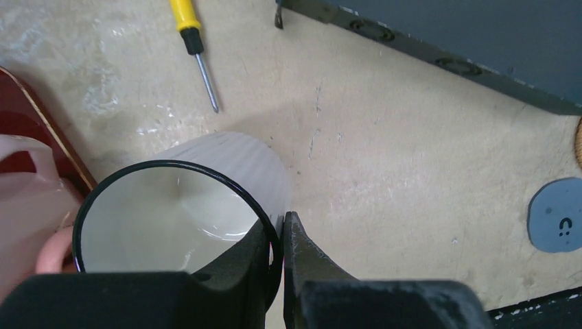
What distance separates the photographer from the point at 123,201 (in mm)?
141

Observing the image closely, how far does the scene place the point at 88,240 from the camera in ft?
0.411

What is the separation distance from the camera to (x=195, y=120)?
0.255m

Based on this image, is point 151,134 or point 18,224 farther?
point 151,134

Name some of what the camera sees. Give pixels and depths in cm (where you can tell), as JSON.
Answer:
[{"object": "pink cup", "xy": [27, 199], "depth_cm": 19.6}, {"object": "pale ribbed cup", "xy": [227, 165]}, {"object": "dark red tray", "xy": [35, 123], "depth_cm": 23.2}]

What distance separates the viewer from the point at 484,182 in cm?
29.3

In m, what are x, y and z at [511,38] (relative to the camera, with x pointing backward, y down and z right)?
(-0.221, -0.098, 0.164)

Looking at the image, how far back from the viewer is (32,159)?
0.201 meters

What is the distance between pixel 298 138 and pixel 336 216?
85 mm

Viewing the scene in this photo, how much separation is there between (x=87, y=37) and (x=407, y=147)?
28.8cm

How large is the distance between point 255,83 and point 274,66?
0.022m

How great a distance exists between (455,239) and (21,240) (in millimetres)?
357

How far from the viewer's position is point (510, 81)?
0.765ft

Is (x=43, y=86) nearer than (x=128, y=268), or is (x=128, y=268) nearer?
(x=128, y=268)

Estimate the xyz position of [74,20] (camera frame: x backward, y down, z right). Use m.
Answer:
(-0.230, -0.115, -0.174)

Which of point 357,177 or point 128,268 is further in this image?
point 357,177

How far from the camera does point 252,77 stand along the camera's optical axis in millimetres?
252

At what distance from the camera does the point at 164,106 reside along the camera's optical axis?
0.820 ft
